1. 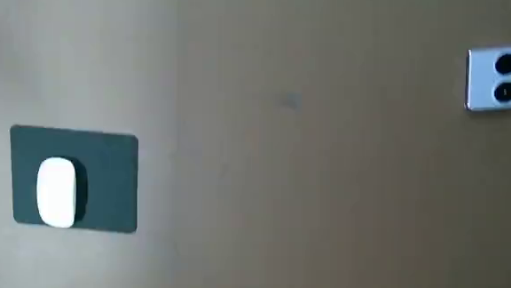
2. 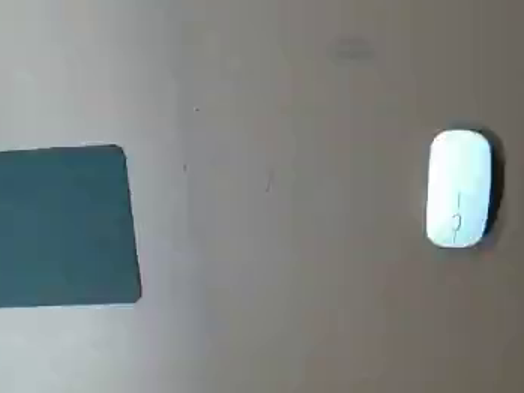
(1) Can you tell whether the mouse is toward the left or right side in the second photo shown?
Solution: Right.
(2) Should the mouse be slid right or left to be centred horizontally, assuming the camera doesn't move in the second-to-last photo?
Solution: Right.
